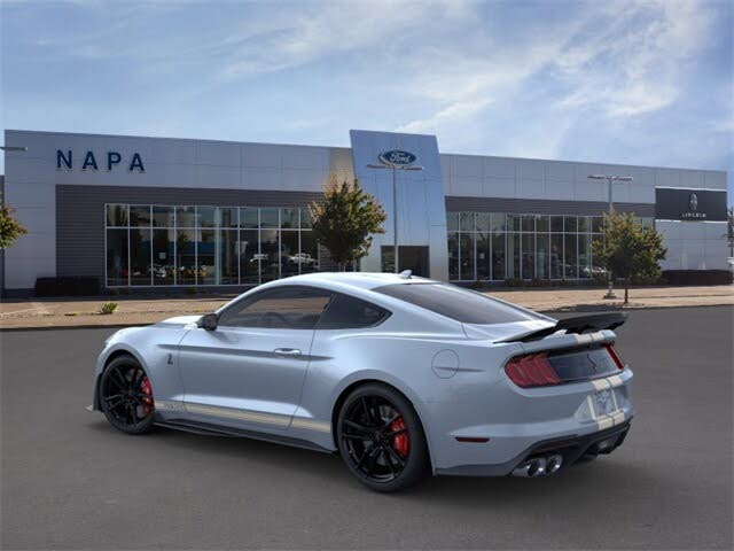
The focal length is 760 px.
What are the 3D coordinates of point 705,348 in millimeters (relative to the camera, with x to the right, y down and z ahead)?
(6156, 1323, 13836)

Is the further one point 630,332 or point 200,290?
point 200,290

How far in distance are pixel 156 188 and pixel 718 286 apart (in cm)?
3240

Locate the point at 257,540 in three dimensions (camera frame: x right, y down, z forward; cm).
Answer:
(-60, 144, 416)

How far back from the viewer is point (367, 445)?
5.06 metres

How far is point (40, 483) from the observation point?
5.27 meters

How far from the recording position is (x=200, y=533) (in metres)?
4.27

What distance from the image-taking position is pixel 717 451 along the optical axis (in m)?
6.16

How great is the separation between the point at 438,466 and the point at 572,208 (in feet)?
140

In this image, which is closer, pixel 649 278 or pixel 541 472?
pixel 541 472

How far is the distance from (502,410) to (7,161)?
33975mm

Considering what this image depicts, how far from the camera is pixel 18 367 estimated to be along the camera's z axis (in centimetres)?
1151

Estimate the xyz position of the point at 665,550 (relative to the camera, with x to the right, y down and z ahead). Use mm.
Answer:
(1580, 1452, 4027)

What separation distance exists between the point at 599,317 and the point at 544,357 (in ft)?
2.19

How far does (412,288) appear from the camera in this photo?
19.1 feet

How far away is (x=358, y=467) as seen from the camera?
201 inches

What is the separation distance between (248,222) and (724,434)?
106 feet

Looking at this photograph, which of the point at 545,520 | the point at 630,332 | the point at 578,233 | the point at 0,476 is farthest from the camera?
the point at 578,233

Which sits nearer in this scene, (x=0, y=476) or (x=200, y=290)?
(x=0, y=476)

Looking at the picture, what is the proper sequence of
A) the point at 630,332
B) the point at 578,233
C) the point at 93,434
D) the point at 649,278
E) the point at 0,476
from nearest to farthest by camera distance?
the point at 0,476
the point at 93,434
the point at 630,332
the point at 649,278
the point at 578,233

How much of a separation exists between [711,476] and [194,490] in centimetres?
363

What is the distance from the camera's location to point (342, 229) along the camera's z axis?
3319cm

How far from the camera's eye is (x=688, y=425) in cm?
721
